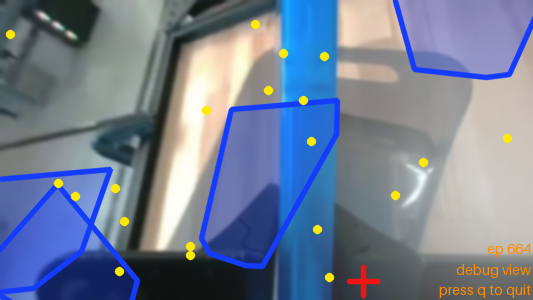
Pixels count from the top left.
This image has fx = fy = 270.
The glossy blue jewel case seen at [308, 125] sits 51 millimetres from the gripper's fingertips.
